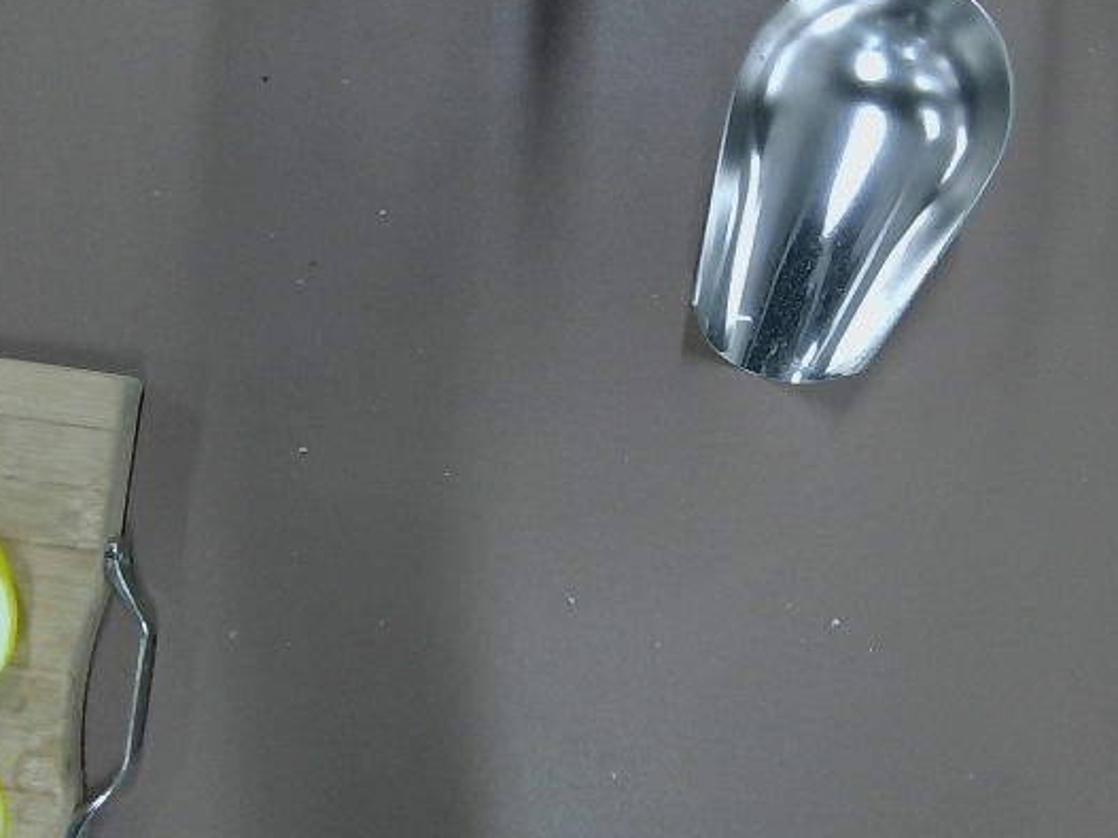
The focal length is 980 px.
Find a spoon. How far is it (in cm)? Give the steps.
Pixel: (866, 132)
Opposite edges: (731, 111), (988, 184)
Apparent span = √((988 - 731)² + (184 - 111)²) = 267 px
Real span ≈ 9.4 cm
Distance from the camera = focal length · real span / apparent span = 980 · 9.4 / 267 = 34.5 cm
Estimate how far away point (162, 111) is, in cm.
37.5
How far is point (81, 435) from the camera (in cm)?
35.7
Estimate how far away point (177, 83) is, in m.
0.376
